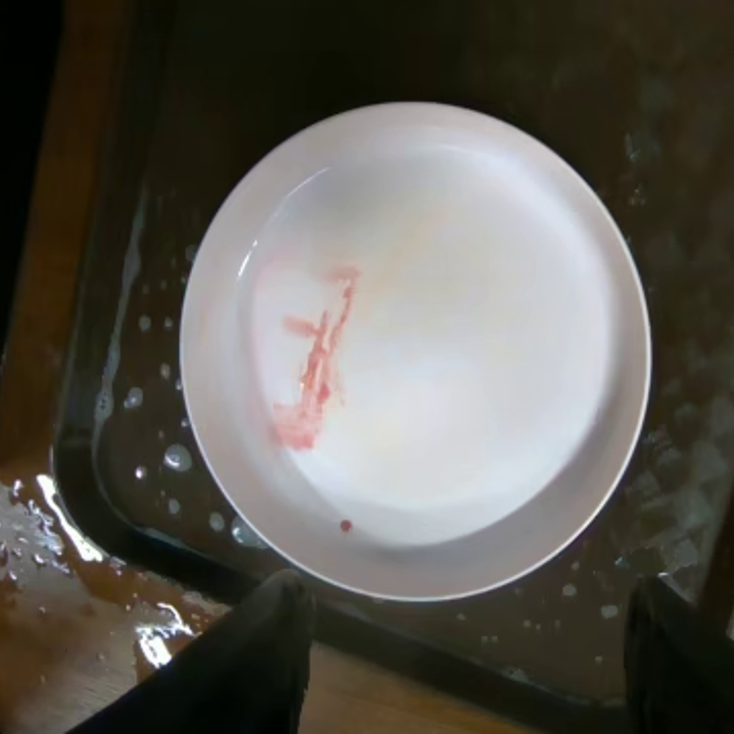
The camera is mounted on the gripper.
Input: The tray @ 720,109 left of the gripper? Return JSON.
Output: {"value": false}
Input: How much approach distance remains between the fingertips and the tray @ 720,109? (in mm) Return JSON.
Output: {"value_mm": 183}
